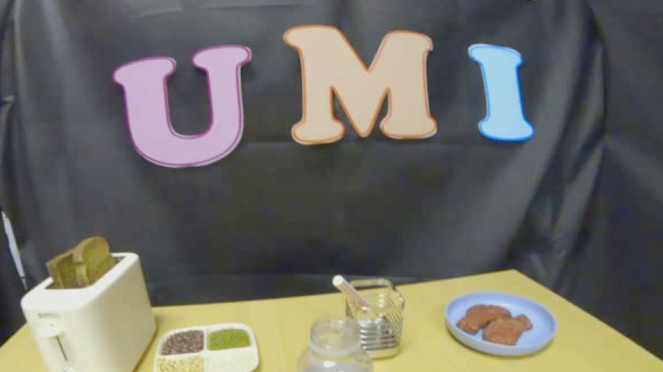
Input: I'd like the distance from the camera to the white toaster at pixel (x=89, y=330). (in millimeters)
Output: Close to 353mm.
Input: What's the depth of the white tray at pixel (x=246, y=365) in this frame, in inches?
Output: Estimated at 17.5in.
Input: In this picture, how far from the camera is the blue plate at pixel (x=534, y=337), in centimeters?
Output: About 48.0cm.
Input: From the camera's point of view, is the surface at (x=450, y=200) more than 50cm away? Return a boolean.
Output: True
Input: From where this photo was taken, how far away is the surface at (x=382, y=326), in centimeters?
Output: That's 46.9cm.
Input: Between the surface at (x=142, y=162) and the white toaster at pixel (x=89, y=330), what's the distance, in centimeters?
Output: It's about 49.6cm.
